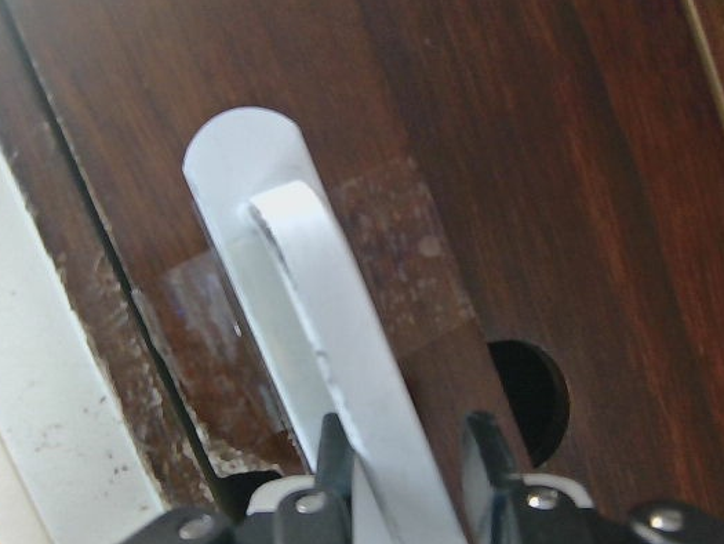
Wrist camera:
From where this photo was taken, how far away is point [333, 526], in metres? Leave out the unit.
=> 0.099
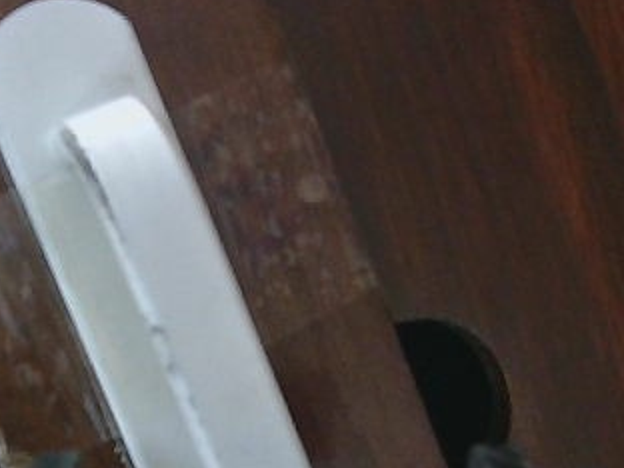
From where this photo was taken, how far away is point [127, 97], in metres? Leave out the unit.
=> 0.147
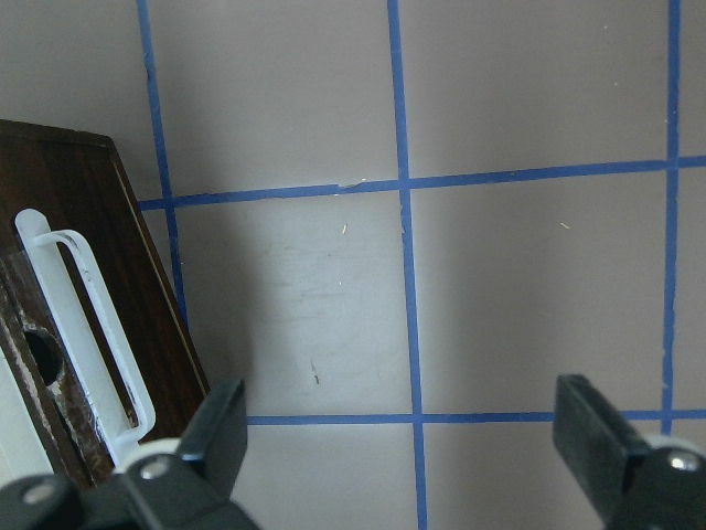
From where this photo was taken, how far away is point [117, 229], in metres? Leave out the unit.
=> 0.474
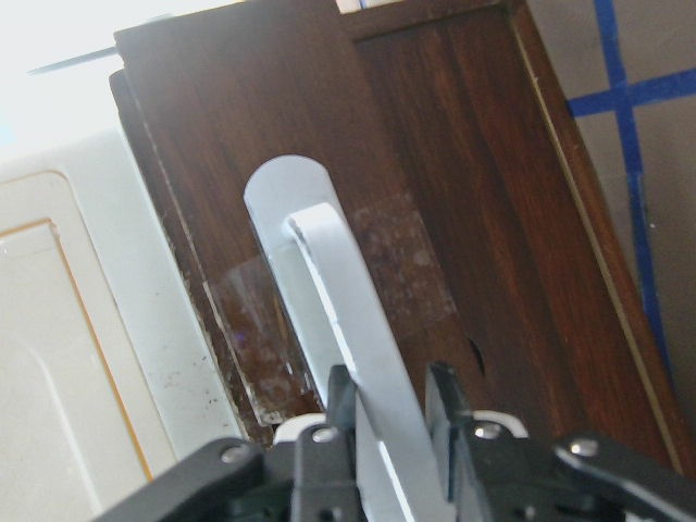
From where this photo was taken, how far away is point [591, 54], in metres? Leave out the unit.
=> 0.232
